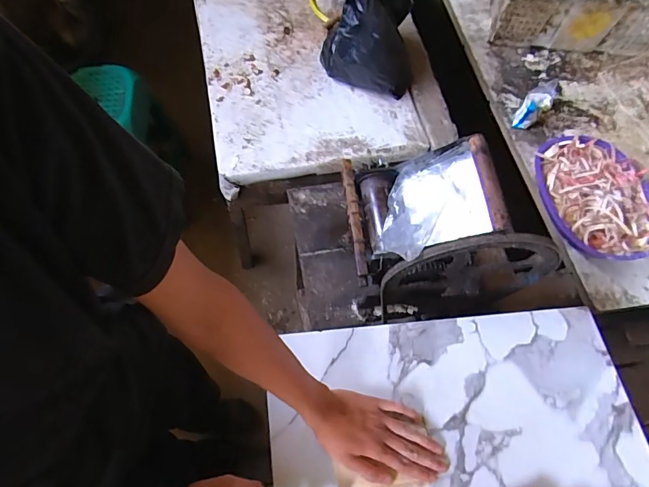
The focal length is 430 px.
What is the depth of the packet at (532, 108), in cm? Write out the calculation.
Opposite edges: (511, 127), (558, 83)
Real size ~ 16.2 cm
Size in the image = sqrt((558 - 511)**2 + (127 - 83)**2) = 64 px
Depth = focal length * real size / size in the image = 430 * 16.2 / 64 = 108.8 cm
